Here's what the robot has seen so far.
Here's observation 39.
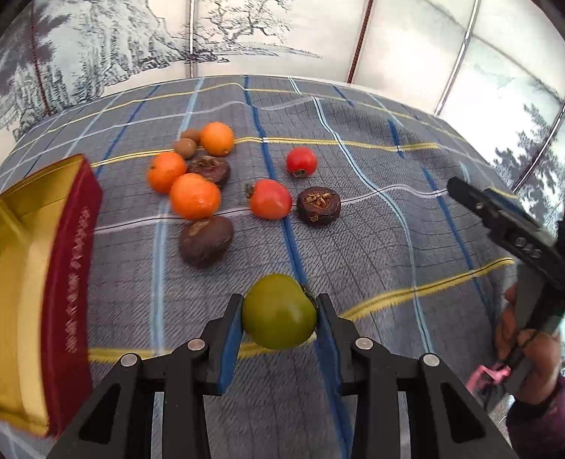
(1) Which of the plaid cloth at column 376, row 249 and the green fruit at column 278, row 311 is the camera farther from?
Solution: The plaid cloth.
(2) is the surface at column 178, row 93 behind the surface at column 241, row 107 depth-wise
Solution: yes
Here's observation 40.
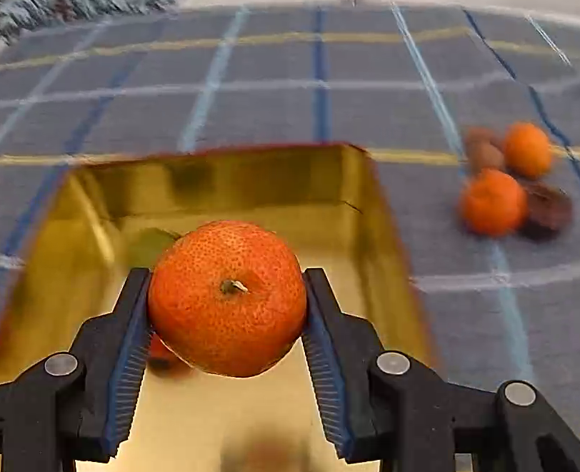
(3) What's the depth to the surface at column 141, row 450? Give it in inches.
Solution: I'd say 7.0 in.
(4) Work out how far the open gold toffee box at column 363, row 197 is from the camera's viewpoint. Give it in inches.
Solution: It's 9.9 in away.
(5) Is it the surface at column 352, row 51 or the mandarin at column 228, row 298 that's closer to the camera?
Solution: Should be the mandarin at column 228, row 298.
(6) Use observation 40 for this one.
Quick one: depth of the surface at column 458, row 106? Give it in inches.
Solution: I'd estimate 14.0 in.
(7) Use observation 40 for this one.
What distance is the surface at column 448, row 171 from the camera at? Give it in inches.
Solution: It's 11.8 in away.
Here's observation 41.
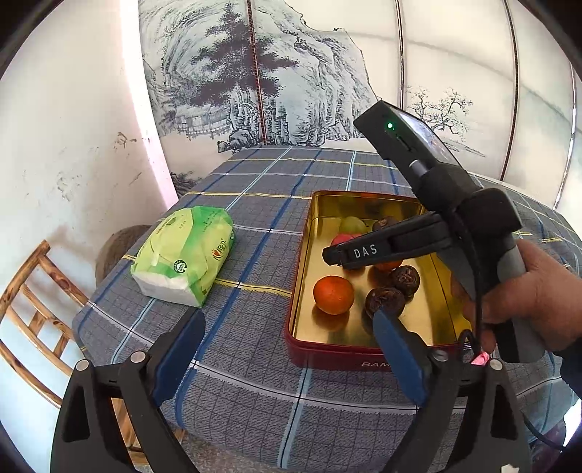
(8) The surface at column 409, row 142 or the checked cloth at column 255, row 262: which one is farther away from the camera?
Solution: The more distant is the checked cloth at column 255, row 262.
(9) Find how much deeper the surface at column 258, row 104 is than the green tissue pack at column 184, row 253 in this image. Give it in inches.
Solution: The surface at column 258, row 104 is farther by 17.4 in.
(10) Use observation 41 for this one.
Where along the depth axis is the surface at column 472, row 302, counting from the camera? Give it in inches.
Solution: Somewhere near 4.4 in.
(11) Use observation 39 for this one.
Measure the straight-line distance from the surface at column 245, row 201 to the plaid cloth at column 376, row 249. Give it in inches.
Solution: My estimate is 4.6 in.
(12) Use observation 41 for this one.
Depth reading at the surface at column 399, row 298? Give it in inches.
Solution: Somewhere near 7.8 in.
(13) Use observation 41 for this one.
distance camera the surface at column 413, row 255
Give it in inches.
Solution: Somewhere near 4.3 in.
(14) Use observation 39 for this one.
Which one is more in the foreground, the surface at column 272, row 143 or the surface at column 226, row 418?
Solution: Pretty sure it's the surface at column 226, row 418.
